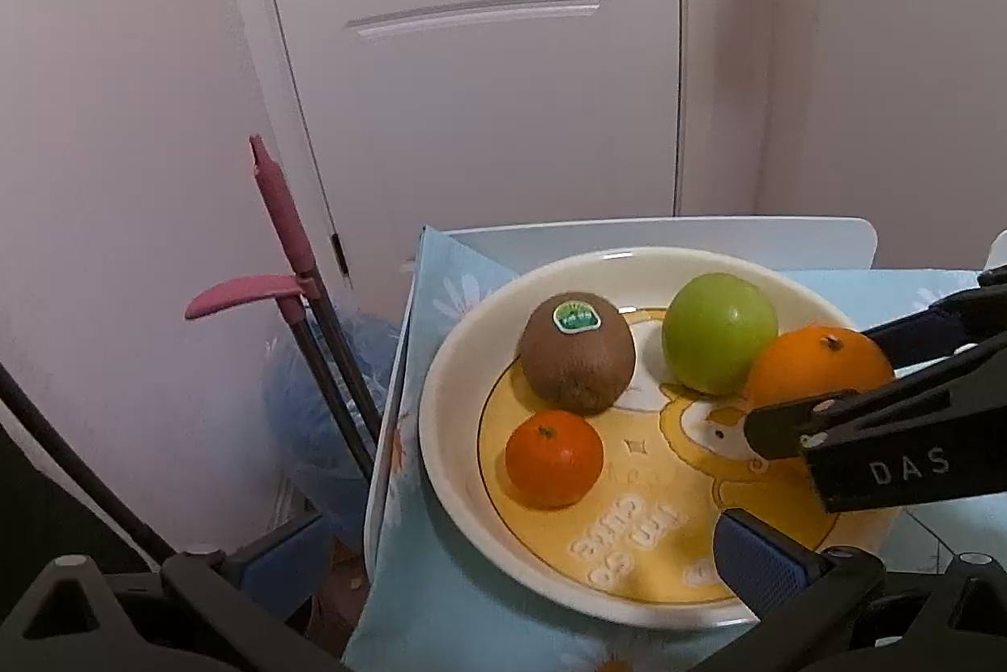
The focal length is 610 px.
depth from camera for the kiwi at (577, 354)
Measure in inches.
9.7 in

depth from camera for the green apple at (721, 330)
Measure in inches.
9.5 in

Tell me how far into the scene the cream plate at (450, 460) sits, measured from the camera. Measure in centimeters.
22.7 cm

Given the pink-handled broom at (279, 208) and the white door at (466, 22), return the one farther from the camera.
The white door

